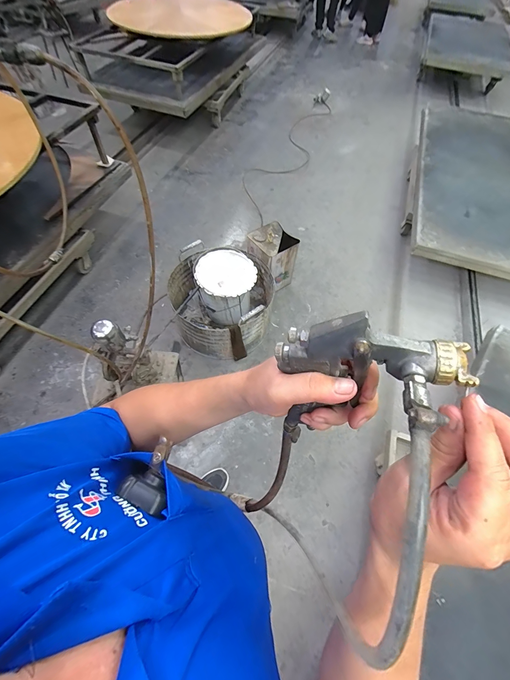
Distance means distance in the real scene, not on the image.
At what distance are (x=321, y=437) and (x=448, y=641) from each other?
80.9 cm

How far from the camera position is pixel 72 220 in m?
1.65

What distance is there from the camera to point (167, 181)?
8.150ft

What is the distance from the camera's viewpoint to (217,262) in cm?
146.9

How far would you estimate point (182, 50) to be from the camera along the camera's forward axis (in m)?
2.08

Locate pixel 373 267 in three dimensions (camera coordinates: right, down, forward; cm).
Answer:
(84.9, -51.7, 206.7)

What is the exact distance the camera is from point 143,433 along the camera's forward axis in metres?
0.36

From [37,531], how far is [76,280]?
7.170 ft

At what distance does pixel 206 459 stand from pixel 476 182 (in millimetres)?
2316

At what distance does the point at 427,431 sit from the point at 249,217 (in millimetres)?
2361

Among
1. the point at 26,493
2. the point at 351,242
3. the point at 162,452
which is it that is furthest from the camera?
the point at 351,242

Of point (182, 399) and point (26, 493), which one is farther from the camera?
point (182, 399)

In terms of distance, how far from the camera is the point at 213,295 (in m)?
1.48

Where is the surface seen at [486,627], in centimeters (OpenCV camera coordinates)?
(62.4, 77.3, 77.7)

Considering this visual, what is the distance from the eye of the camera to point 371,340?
0.20m

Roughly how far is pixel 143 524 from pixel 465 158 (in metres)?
2.75

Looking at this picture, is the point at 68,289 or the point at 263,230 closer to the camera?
the point at 263,230

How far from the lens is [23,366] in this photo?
5.144 ft

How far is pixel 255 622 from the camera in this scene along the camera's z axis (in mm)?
262

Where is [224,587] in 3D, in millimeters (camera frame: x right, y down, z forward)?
(-28, 228, 266)

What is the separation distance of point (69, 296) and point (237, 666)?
2.11m

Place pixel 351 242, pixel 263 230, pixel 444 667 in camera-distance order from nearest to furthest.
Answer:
pixel 444 667 → pixel 263 230 → pixel 351 242
